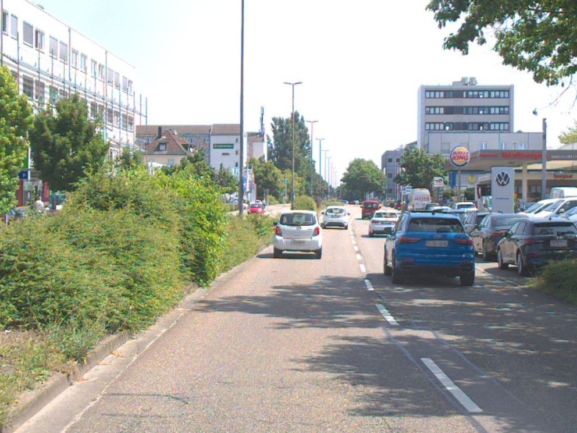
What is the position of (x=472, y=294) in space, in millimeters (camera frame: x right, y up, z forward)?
(3759, -1527, 19271)

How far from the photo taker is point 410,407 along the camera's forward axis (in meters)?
7.90

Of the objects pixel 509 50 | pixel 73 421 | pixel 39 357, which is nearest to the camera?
pixel 73 421

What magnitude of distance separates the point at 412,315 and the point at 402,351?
13.4ft

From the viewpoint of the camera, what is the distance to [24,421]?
6701mm

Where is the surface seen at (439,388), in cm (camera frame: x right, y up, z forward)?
(142, -153, 882)

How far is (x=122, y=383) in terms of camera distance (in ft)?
28.2

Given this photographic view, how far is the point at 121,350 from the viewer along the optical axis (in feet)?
34.9

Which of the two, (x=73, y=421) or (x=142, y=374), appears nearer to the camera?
(x=73, y=421)

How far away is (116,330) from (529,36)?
15309 millimetres

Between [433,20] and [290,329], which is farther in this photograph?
[433,20]

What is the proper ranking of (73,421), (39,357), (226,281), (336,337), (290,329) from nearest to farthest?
(73,421) < (39,357) < (336,337) < (290,329) < (226,281)

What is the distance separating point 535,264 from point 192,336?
13911 millimetres

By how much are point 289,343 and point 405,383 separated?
3.00 metres

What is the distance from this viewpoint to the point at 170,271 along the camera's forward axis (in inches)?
548

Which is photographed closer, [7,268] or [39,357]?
[39,357]

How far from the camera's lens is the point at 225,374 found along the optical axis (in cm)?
918

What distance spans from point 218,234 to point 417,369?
432 inches

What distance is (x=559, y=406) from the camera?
26.6 ft

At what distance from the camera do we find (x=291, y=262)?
29.2 m

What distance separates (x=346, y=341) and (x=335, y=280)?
1038cm

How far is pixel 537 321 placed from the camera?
14.7 m

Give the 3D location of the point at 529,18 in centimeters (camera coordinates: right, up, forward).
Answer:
(563, 439, 2195)
